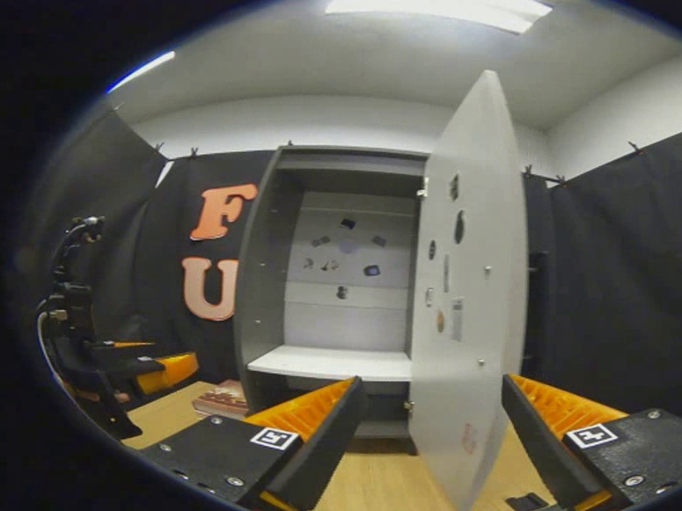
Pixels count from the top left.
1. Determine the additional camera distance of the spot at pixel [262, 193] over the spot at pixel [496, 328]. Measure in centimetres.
about 40.7 cm
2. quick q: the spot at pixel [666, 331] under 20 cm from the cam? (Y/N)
N
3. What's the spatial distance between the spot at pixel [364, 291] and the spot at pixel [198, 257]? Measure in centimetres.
about 70.1 cm
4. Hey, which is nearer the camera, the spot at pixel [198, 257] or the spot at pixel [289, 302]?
the spot at pixel [289, 302]
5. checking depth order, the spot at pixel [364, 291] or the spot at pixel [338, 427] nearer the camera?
the spot at pixel [338, 427]
